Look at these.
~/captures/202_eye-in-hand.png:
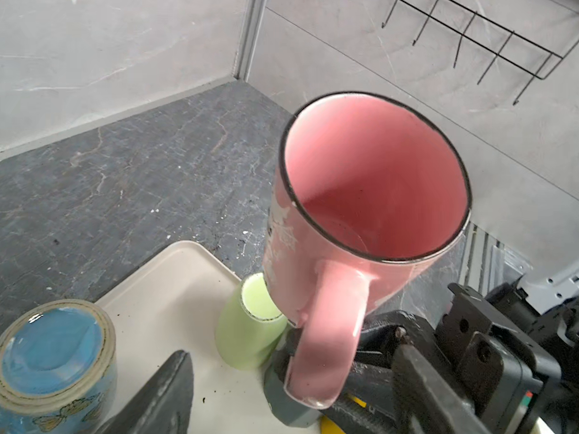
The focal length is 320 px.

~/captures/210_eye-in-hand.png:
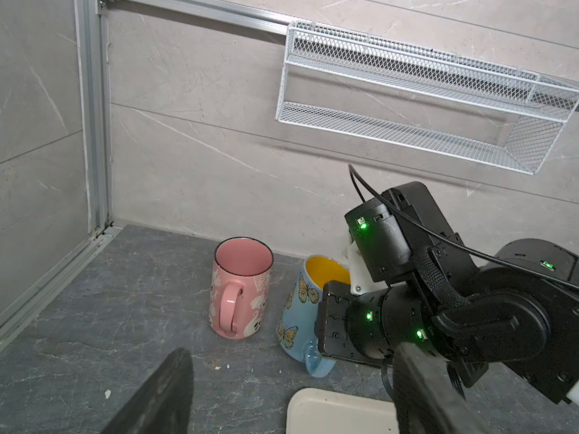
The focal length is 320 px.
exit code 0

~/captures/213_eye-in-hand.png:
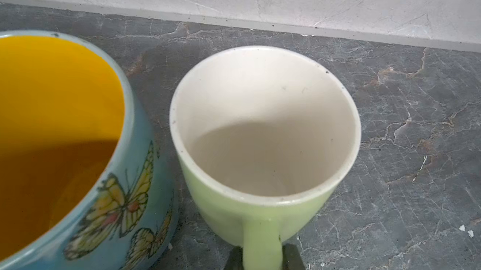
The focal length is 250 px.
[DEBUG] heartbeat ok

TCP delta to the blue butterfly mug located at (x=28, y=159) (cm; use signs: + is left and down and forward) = [12.5, -1.3, 4.9]
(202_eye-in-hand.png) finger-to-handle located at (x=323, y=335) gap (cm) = 1.6
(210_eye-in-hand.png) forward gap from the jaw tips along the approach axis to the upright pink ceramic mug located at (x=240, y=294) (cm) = 26.7
